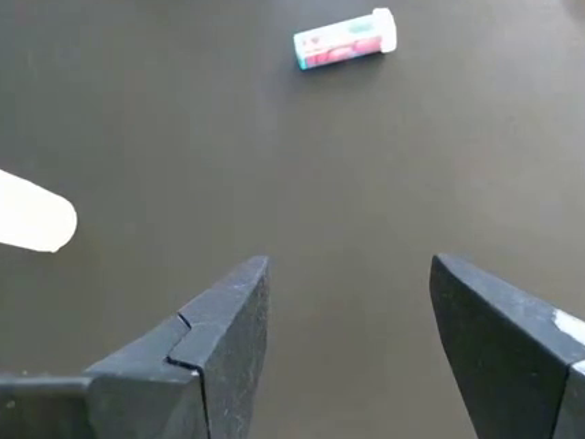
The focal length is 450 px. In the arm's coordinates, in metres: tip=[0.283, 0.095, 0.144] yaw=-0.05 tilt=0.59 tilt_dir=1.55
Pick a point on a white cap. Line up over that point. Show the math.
White cap: at (383, 15)
Where the gripper would land: (342, 296)
Gap right in the picture ≈ 0.027 m
Gap up in the picture ≈ 0.173 m
Picture right, in the arm's axes = (cos(yaw), sin(yaw)) = (cos(-0.05), sin(-0.05)) = (0.999, -0.050)
Picture up, in the arm's axes = (-sin(yaw), cos(yaw)) = (0.050, 0.999)
Move = gap right × picture right + gap up × picture up = 0.027 × (0.999, -0.050) + 0.173 × (0.050, 0.999) = (0.036, 0.171) m
New position = tip + move = (0.283, 0.095) + (0.036, 0.171) = (0.319, 0.266) m
Length of the move = √(0.036² + 0.171²) = 0.175 m
Lined up already (within 0.02 m)? 0.175 ≥ 0.02, so no
